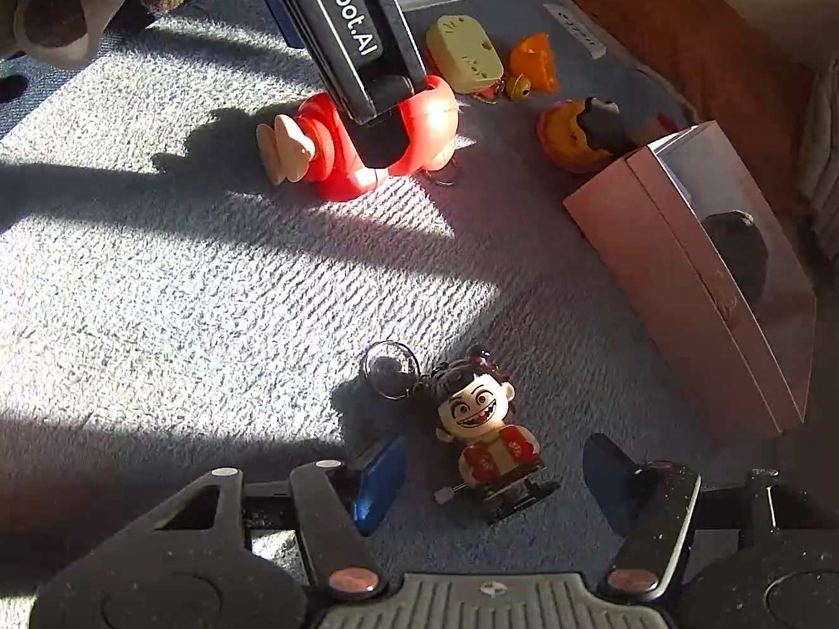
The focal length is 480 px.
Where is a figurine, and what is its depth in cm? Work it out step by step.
Location: (471, 391)
Opposite edges: (439, 366), (508, 515)
Apparent span = sqrt((508 - 439)^2 + (515 - 366)^2) = 164 px
Actual span: about 6.2 cm
Distance from the camera = focal length * actual span / apparent span = 480 * 6.2 / 164 = 18.1 cm
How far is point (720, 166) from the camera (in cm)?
36.9
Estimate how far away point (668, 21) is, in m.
0.495
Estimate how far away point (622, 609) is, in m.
0.051
